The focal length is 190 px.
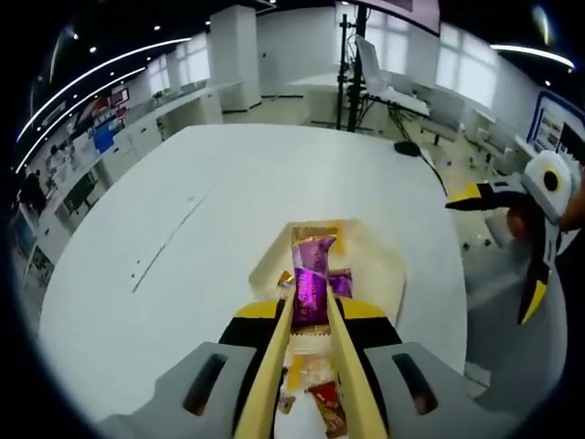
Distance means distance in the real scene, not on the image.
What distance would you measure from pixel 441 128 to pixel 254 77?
12.436ft

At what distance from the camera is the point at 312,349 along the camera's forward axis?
0.188 metres

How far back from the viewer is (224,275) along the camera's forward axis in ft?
0.923

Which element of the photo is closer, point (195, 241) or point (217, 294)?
point (217, 294)

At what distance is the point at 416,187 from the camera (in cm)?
43.2

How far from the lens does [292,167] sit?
0.485 meters

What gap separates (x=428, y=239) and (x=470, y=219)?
172.7 centimetres

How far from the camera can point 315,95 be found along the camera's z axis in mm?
2011

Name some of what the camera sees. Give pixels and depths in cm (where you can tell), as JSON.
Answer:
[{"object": "red wrapper", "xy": [327, 407]}, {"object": "purple-wrapped snack bar", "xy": [313, 274], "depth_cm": 13.6}, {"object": "round white table", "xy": [183, 229], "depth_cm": 34.8}, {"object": "white hexagonal tray", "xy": [395, 274], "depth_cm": 25.9}]

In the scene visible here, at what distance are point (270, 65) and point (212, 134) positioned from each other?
4.173 m

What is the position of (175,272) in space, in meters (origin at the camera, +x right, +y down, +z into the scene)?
(-0.234, 0.099, 0.279)

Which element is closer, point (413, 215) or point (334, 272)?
point (334, 272)

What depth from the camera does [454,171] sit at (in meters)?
1.861

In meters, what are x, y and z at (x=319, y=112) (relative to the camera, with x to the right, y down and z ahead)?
(0.164, -1.343, 2.221)

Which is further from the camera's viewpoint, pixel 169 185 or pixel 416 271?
pixel 169 185

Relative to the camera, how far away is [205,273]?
28.2 cm

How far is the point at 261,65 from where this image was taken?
342.5 centimetres

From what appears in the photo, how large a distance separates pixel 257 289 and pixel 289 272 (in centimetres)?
5.6
